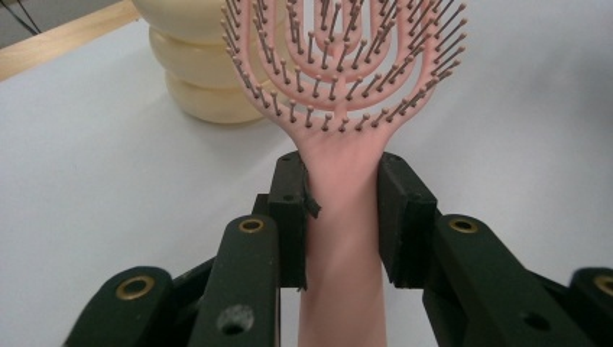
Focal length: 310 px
### distance camera the point at (46, 310)
(in millimetres) No need to be exact.
approx. 157 mm

### How far does the camera sit from the point at (327, 230)? (in millimetres) No need to be exact.
approx. 95 mm

### What is the depth value of the point at (327, 45)? (in millimetres) No need to be exact.
approx. 90 mm

### Check the photo: how much farther is the point at (448, 78) than the point at (359, 125)? (in millimetres) No need to be exact.
approx. 175 mm

### Estimate the distance between the camera and the point at (117, 142). (in millimetres) No need to be exact.
approx. 225 mm

### How much distance lies between the point at (117, 142) and the point at (359, 125), point to point? (in millimetres) No need to be exact.
approx. 200 mm

### In this picture, how far from the camera is the point at (114, 114)? (in millimetres) No need to be exact.
approx. 242 mm

